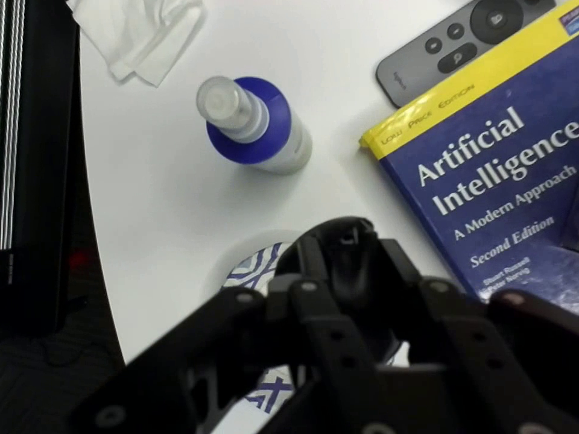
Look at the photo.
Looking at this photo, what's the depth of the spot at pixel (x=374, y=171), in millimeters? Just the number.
385
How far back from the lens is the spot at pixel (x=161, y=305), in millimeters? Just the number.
419
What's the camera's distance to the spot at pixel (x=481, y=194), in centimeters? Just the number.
33.4
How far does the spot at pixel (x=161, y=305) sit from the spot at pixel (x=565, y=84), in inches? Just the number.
14.8
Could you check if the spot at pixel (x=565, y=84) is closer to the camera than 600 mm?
yes
